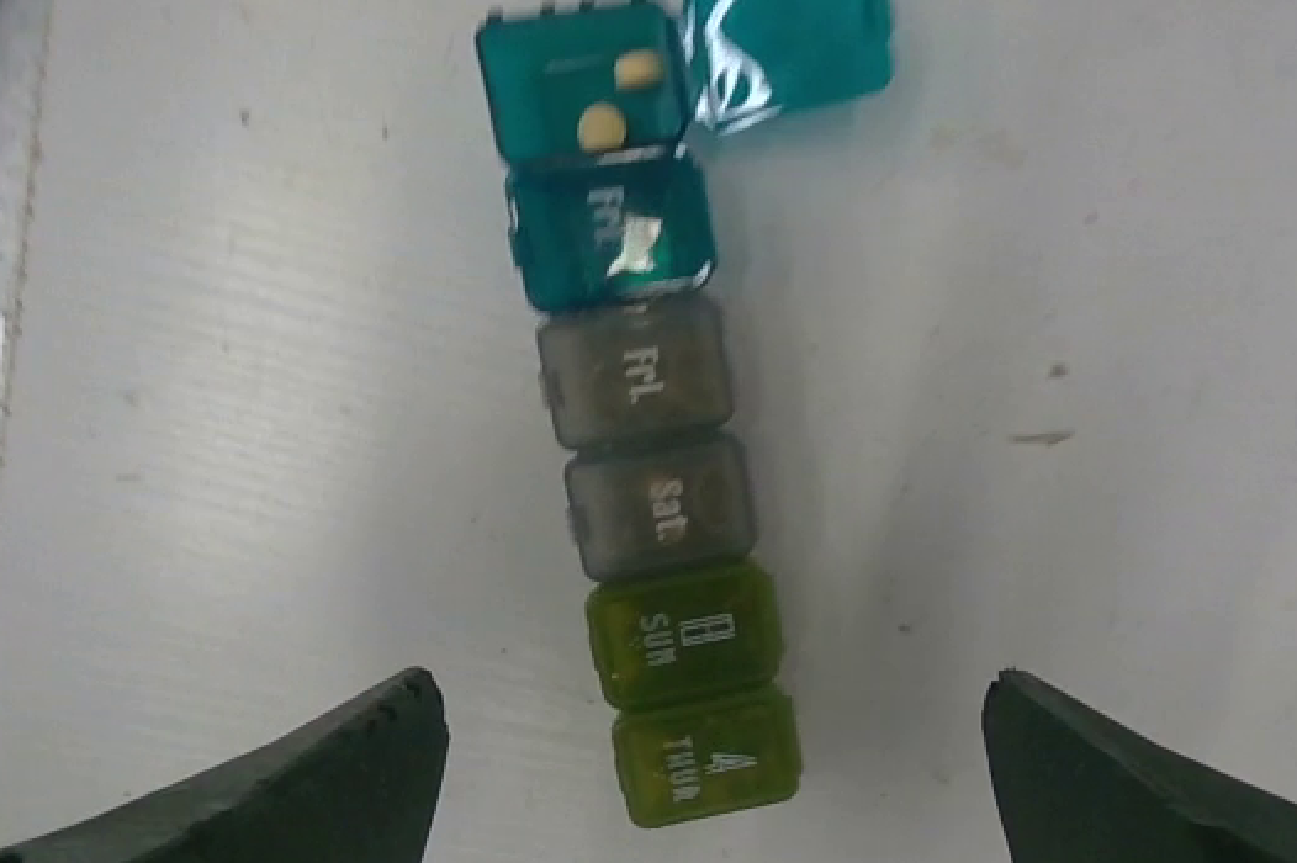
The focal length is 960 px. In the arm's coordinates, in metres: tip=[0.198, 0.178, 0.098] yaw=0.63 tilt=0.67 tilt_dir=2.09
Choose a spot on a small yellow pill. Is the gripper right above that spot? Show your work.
Small yellow pill: at (637, 72)
Where the gripper would land: (694, 600)
Offset right in the picture ≈ -0.011 m
Offset up in the picture ≈ 0.106 m
Picture right, in the arm's axes = (cos(yaw), sin(yaw)) = (cos(0.63), sin(0.63)) = (0.808, 0.589)
Picture up, in the arm's axes = (-sin(yaw), cos(yaw)) = (-0.589, 0.808)
Move = offset right × picture right + offset up × picture up = -0.011 × (0.808, 0.589) + 0.106 × (-0.589, 0.808) = (-0.071, 0.079) m
New position = tip + move = (0.198, 0.178) + (-0.071, 0.079) = (0.127, 0.257) m
Distance to move = √((-0.071)² + 0.079²) = 0.106 m
Lined up (within 0.02 m)? 0.106 ≥ 0.02, so no
